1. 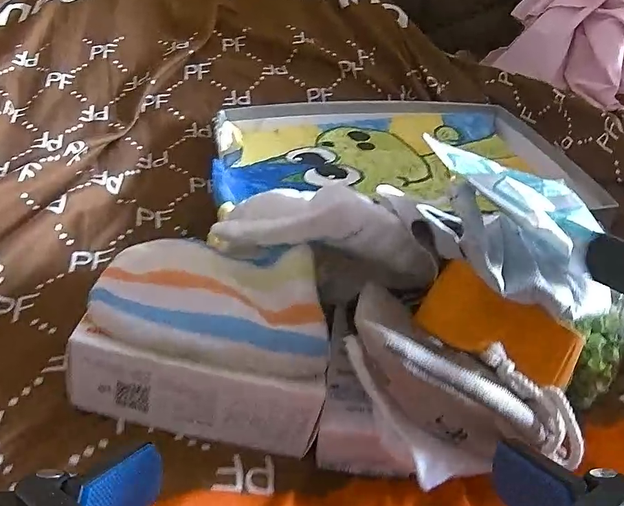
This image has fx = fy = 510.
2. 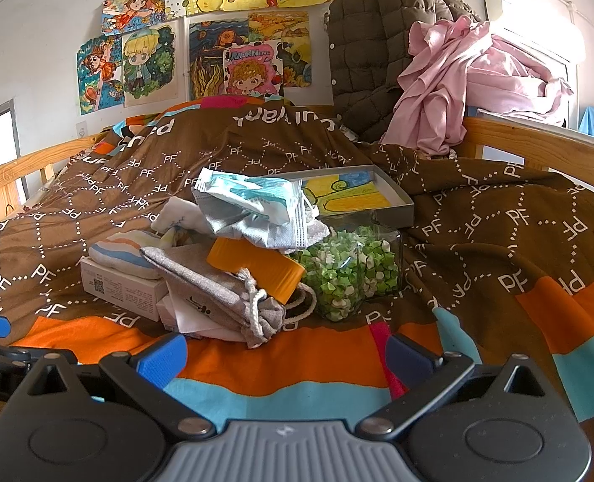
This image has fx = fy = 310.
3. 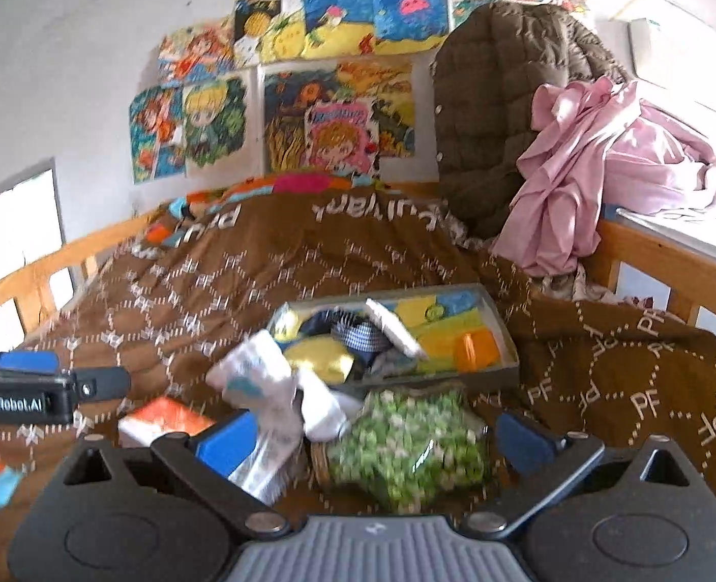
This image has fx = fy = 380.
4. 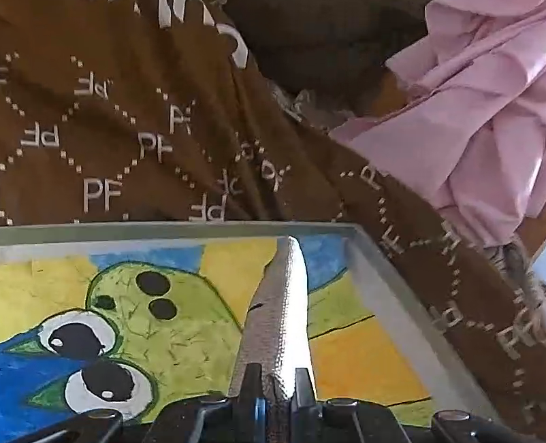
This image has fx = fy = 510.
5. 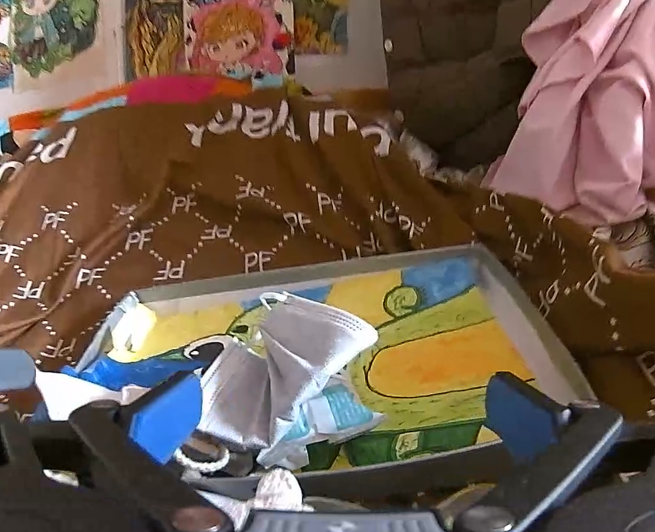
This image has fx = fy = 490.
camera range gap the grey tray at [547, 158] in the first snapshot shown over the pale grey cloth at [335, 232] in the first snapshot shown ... 27.2 cm
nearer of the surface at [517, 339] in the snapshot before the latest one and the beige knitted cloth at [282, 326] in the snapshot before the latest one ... The beige knitted cloth at [282, 326] in the snapshot before the latest one
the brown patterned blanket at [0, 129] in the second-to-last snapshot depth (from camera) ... 36.4 cm
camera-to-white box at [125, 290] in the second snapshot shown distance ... 30.9 cm
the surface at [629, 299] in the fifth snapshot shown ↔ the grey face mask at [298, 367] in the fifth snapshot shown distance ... 19.9 cm
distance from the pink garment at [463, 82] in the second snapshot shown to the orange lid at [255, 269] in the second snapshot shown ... 59.3 cm
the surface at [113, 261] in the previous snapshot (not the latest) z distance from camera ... 36.2 cm
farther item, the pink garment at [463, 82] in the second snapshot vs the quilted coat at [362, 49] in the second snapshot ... The quilted coat
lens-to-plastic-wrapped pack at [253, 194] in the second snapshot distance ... 27.7 cm
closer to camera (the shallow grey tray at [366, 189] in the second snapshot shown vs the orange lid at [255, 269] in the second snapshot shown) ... The orange lid
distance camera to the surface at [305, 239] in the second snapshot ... 28.4 cm
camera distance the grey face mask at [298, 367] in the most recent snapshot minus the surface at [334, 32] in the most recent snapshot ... -79.4 cm
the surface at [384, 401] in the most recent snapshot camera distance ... 32.9 cm
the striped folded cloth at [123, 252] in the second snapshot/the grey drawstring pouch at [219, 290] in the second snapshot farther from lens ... The striped folded cloth
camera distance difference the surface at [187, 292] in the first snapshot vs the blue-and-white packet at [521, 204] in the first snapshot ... 3.3 cm
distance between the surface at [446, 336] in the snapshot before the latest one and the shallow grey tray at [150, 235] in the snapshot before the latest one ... 24.8 cm
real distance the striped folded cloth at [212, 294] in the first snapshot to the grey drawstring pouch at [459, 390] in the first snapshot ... 12.2 cm
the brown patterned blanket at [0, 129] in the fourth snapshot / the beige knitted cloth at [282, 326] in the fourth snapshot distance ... 32.7 cm
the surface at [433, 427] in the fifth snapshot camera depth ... 29.5 cm
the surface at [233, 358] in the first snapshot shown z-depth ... 22.8 cm
